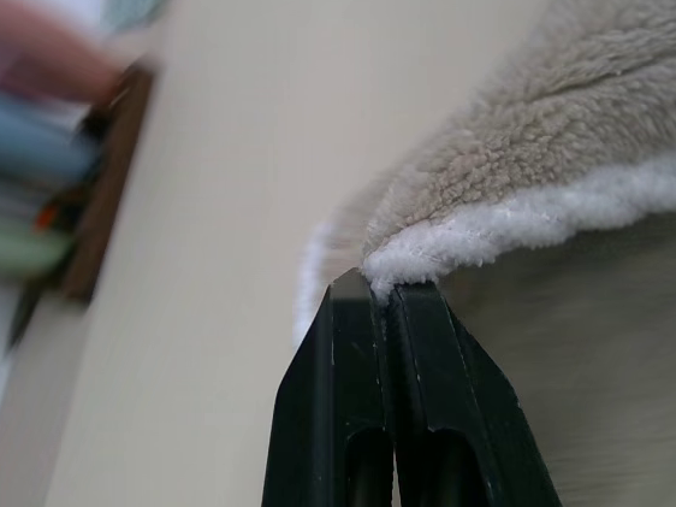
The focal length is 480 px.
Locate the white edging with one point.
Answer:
[523, 222]

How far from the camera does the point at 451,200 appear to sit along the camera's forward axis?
79 millimetres

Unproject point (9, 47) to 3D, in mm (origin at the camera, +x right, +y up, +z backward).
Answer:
(-250, 156, -349)

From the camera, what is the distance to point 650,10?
0.230ft

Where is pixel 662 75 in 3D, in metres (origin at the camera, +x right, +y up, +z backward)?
(0.046, 0.025, -0.067)

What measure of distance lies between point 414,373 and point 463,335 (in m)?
0.01

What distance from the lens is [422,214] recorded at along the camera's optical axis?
8.2cm

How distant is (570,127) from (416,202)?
2.6 centimetres

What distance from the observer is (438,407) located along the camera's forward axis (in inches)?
2.41

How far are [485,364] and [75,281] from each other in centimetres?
38.0

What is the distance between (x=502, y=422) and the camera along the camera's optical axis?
2.41 inches

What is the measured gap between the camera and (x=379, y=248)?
82 millimetres

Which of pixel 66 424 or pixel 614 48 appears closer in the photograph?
pixel 614 48

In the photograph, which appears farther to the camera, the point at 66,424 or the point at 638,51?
the point at 66,424

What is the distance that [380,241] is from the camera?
8.4 centimetres

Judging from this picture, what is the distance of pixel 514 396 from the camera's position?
0.06 metres
